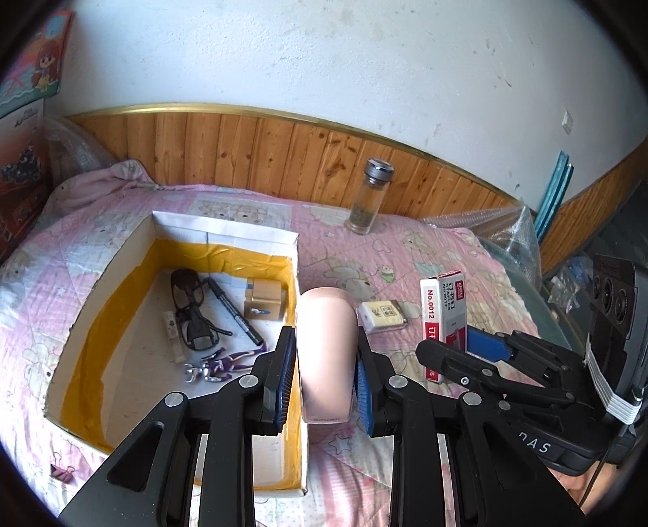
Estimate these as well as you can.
[request] Suppose another picture is butted against this photo's right edge. Is the box located at (444, 291) nearer that shared border than the opposite edge? Format: JSON
[reply] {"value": "yes"}
[request] Leaving out the nearer of the pale pink stapler and the metal lid to the camera, is the pale pink stapler the one left? Format: JSON
[reply] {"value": "no"}
[request] Reading the picture as a north-up map, is the pale pink stapler further north than the metal lid? Format: JSON
[reply] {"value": "no"}
[request] In a 1x2 grid whose cells are indexed by decreasing x, which cell contains the box located at (444, 291), column 0 or column 1? Format: JSON
[reply] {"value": "column 0"}
